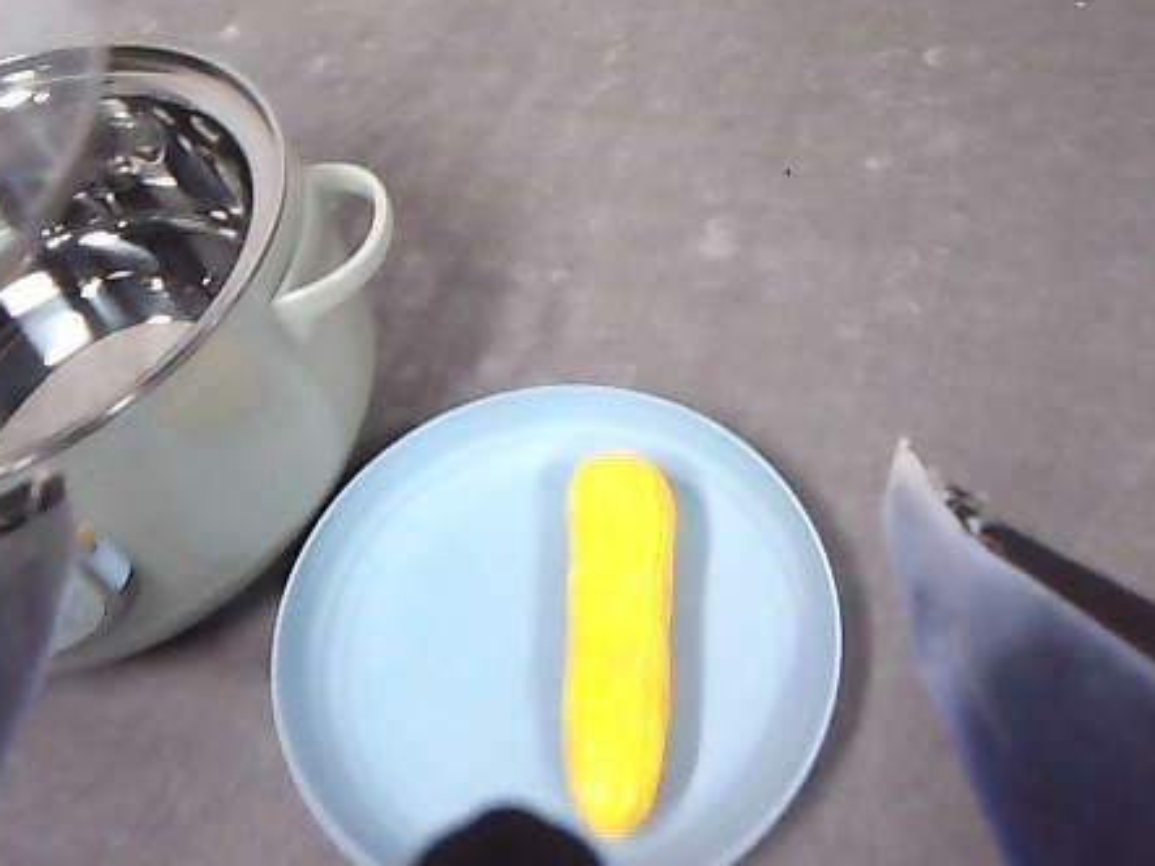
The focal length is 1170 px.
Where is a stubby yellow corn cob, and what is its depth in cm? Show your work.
Location: (621, 517)
Edge pixels: (611, 838), (623, 455)
Span in the image = √((623 − 611)² + (838 − 455)²) = 383 px
Actual span ≈ 12.6 cm
Depth = focal length × actual span / span in the image = 1170 × 12.6 / 383 = 38.5 cm
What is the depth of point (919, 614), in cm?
12.4
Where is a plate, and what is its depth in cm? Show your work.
Location: (426, 596)
Edge pixels: (277, 626), (839, 658)
Span in the image = √((839 − 277)² + (658 − 626)²) = 563 px
Actual span ≈ 19.6 cm
Depth = focal length × actual span / span in the image = 1170 × 19.6 / 563 = 40.7 cm
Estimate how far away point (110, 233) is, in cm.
52.2
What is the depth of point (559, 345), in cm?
52.0
